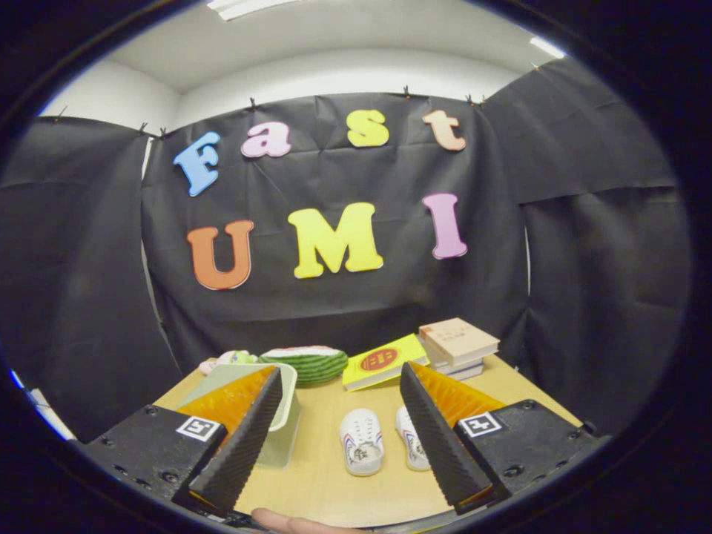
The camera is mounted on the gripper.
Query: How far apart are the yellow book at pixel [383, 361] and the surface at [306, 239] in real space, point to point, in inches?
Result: Approximately 23.8 inches.
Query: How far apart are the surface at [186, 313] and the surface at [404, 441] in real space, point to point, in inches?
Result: Approximately 41.7 inches.
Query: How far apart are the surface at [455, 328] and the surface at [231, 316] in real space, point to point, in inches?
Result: Approximately 35.2 inches.
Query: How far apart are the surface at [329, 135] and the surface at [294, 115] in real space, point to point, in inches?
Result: Approximately 10.1 inches.
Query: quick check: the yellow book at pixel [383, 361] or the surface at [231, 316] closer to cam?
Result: The yellow book at pixel [383, 361].
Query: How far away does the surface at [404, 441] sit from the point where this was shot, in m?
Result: Approximately 0.358 meters.
